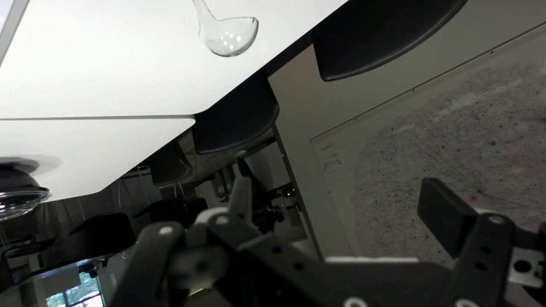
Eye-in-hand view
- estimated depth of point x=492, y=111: 1.52 metres.
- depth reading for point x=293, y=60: 2.27 metres.
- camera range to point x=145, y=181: 3.67 metres.
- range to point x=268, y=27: 0.62 metres.
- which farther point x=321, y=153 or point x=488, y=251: Point x=321, y=153.
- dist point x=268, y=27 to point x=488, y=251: 0.61 metres.
